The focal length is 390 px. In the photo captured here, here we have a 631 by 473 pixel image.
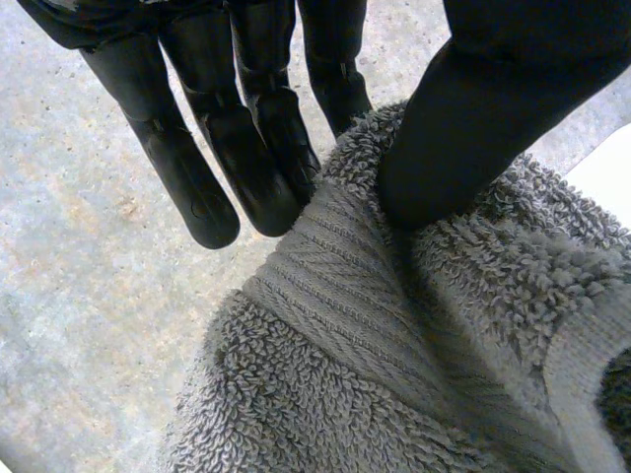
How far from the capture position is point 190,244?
0.583 metres

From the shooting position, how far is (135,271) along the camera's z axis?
0.562 m

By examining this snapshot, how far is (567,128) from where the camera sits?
2.561 feet

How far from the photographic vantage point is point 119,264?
55.7 cm

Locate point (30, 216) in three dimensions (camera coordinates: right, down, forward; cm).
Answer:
(-39.5, -3.2, 52.9)

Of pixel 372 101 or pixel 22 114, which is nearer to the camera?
pixel 22 114

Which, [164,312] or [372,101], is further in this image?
[372,101]

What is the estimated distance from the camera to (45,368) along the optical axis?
53.0 cm

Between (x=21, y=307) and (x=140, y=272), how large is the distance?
0.158 m

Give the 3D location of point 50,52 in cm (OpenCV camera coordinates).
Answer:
(-37.4, -26.4, 53.9)

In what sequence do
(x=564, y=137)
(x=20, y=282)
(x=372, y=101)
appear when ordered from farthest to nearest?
(x=564, y=137), (x=372, y=101), (x=20, y=282)

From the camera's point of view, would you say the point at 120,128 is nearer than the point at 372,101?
Yes

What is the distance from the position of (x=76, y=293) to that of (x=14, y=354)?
11.0 cm

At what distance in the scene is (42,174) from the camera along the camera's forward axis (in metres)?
0.533

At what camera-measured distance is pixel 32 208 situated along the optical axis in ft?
1.736

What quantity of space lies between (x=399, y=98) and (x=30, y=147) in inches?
22.72

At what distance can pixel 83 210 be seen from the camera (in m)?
0.546

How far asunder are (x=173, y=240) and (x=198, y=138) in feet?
0.530

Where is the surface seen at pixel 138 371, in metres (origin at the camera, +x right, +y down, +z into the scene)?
(-0.259, 0.192, 0.561)

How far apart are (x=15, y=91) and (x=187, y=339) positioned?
42.1 centimetres

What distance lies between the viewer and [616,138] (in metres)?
0.771

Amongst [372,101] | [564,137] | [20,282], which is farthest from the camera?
[564,137]

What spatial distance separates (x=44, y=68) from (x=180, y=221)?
28.0 centimetres
